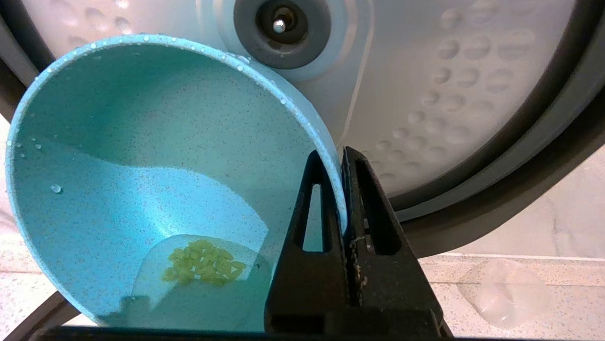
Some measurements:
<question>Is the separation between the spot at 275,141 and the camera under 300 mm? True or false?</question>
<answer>True</answer>
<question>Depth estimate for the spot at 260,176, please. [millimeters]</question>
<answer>165</answer>
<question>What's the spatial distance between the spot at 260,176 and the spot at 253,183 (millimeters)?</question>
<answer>6</answer>
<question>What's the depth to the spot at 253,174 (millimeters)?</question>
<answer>166</answer>
